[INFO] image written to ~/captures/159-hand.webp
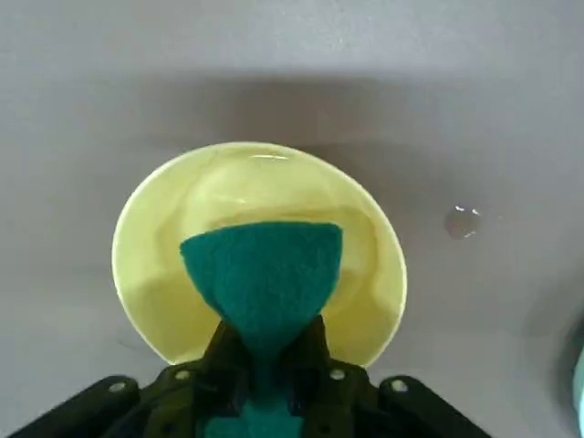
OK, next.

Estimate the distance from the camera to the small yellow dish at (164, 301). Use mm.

166 mm.

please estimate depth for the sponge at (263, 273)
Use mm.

129 mm.

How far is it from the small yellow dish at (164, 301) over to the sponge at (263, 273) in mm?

65 mm.

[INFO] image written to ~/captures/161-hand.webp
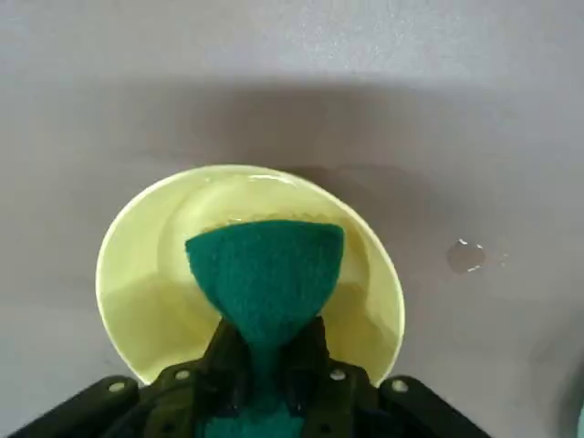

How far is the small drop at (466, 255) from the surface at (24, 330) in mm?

252 mm.

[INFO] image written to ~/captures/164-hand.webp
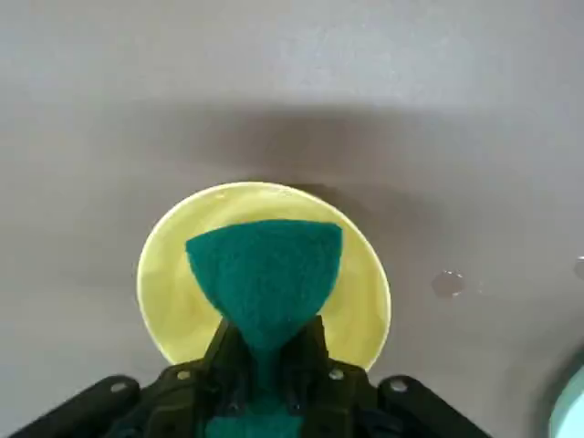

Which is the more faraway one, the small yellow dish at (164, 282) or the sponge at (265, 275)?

The small yellow dish.

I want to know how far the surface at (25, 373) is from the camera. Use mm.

259 mm.

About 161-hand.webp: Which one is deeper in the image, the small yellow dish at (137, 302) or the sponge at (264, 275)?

The small yellow dish.

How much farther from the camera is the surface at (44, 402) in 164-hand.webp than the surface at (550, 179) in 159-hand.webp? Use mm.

106 mm.

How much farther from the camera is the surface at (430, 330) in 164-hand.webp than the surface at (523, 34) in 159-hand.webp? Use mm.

67 mm.

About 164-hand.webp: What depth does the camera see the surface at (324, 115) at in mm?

178 mm.

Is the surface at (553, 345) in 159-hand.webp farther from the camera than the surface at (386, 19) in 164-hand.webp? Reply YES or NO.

YES.

